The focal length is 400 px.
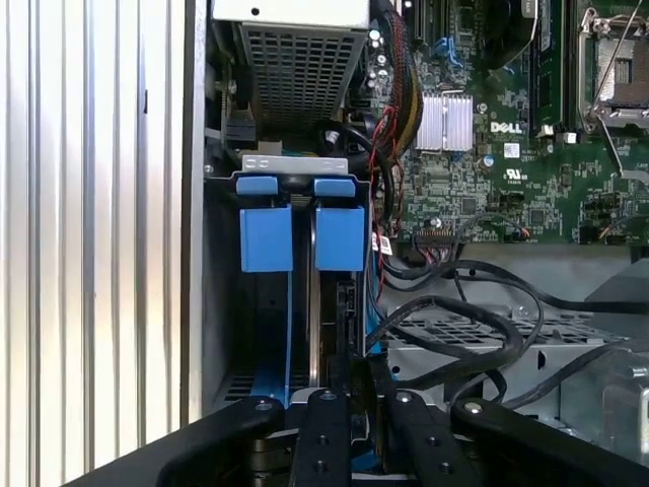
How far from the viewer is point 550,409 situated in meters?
0.237

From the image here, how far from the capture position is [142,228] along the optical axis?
0.308m

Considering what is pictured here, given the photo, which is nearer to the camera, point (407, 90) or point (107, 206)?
point (407, 90)

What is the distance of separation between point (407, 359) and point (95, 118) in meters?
0.286

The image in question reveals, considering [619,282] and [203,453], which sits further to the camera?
[619,282]

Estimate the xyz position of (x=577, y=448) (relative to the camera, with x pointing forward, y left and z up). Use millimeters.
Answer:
(86, -55, -43)

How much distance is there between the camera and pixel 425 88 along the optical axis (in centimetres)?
31.0

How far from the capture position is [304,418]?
10.3 centimetres

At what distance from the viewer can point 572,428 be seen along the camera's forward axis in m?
0.226

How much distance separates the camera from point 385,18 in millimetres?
236

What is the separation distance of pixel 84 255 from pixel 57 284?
2.9 cm

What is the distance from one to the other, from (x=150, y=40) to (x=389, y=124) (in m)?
0.208

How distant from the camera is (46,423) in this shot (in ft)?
0.971

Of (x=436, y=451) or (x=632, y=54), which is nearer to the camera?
(x=436, y=451)

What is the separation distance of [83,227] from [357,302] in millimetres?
237

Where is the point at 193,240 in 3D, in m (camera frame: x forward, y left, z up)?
(0.151, 0.049, 0.003)

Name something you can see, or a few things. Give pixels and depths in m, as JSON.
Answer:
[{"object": "motherboard", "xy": [507, 153], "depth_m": 0.318}]

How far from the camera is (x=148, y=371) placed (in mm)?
306
